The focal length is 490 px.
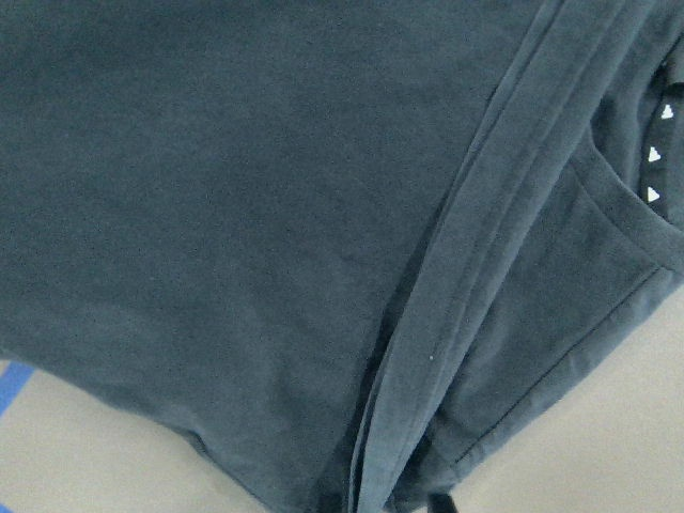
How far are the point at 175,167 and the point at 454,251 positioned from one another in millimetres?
116

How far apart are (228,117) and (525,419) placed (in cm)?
17.7

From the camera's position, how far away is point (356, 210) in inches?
8.11

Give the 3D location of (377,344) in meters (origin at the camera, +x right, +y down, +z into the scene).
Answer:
(0.014, 0.037, 0.202)

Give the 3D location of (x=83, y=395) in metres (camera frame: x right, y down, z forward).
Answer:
(-0.104, 0.057, 0.198)

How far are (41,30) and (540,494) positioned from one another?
11.01 inches

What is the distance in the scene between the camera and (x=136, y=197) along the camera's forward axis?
0.625ft

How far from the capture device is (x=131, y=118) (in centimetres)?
19.3

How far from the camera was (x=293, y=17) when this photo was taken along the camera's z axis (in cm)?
20.7

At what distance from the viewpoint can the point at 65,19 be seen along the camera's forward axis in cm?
19.0

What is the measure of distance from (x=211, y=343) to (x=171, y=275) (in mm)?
31

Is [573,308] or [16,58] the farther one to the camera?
[573,308]

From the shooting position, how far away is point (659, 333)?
22.4cm

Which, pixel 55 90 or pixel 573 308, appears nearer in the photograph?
pixel 55 90

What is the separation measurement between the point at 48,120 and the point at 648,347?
0.270 meters

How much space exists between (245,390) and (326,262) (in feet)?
0.196

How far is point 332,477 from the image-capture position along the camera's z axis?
0.196 metres

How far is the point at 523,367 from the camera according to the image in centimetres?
21.1

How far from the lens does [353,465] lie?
0.193 metres

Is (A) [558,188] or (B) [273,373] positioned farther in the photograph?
(A) [558,188]

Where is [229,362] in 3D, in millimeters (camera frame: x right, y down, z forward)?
(-44, 42, 192)
